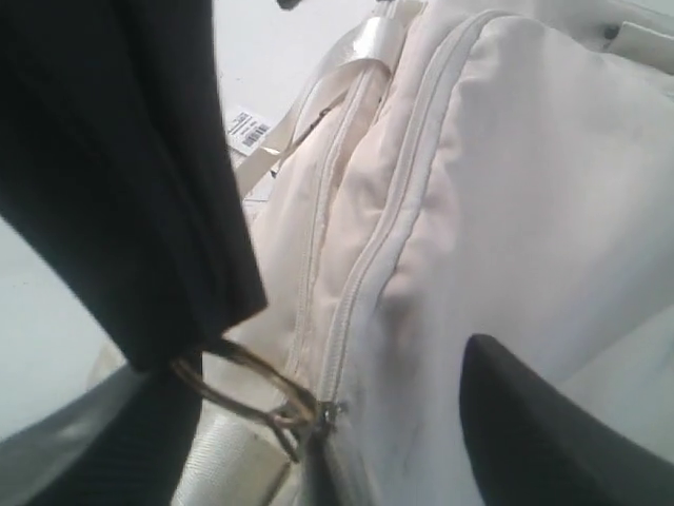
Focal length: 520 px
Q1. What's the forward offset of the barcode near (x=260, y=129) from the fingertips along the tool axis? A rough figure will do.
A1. around 15 inches

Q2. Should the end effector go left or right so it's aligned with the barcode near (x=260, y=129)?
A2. left

